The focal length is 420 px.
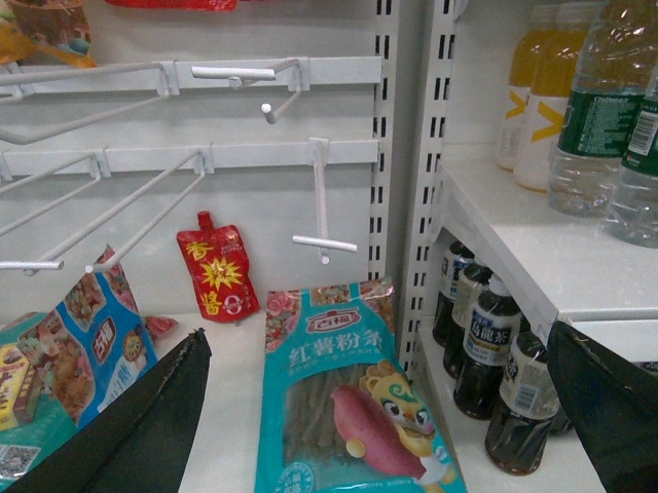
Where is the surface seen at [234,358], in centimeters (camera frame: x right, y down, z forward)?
(-14.7, 14.5, 57.6)

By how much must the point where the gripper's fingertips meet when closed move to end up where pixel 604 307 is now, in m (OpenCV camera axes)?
(0.171, 0.013, 0.180)

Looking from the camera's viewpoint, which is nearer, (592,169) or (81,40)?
(592,169)

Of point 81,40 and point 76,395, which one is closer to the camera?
point 76,395

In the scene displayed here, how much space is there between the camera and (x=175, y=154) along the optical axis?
0.508 m

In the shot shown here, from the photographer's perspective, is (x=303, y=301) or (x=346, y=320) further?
(x=303, y=301)

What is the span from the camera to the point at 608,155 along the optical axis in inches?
14.49

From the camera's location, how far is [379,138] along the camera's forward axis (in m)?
0.567

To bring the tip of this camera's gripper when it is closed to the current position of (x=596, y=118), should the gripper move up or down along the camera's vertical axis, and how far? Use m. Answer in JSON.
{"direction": "up", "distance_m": 0.143}

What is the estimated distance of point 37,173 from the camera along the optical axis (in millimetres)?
502

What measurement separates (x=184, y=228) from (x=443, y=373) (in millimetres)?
441

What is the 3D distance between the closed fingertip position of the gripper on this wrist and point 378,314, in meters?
0.502

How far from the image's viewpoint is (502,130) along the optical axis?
521 mm

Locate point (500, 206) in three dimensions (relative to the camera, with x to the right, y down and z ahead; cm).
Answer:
(16.8, -5.1, 43.3)

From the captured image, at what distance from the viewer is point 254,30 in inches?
18.55

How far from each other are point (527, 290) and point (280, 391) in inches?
12.39

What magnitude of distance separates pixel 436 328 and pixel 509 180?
0.914 feet

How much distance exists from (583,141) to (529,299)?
0.167 metres

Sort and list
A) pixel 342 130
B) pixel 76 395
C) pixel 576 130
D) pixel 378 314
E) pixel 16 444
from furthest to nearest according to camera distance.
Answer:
pixel 378 314, pixel 342 130, pixel 16 444, pixel 576 130, pixel 76 395

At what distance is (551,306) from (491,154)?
342 mm

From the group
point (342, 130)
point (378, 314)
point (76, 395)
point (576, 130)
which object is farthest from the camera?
point (378, 314)

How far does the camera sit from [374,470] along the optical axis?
387 millimetres

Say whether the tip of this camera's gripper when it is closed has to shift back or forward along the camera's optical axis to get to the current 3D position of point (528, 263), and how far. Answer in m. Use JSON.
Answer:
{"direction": "forward", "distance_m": 0.232}

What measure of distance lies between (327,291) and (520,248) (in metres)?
0.356

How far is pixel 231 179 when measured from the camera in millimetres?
560

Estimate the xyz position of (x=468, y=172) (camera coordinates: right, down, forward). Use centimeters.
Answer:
(16.5, -10.8, 53.2)

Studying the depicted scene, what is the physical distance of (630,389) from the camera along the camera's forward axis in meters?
0.076
